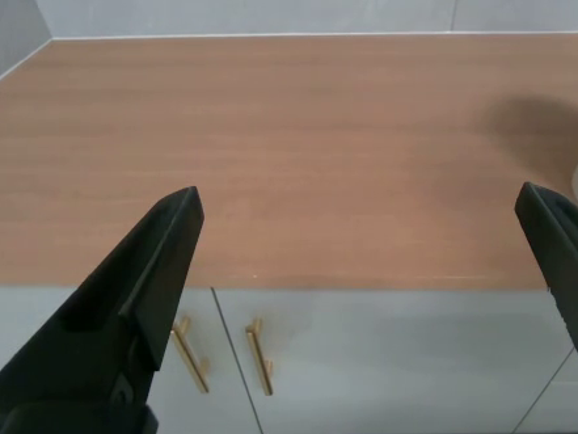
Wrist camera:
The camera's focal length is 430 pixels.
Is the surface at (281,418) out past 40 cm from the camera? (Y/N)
Y.
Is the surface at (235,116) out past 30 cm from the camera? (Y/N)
Y.
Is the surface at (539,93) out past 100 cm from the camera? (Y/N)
N.
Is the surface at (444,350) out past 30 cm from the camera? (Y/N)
Y.
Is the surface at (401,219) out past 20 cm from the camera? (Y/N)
Y.
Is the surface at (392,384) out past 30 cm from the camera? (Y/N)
Y.
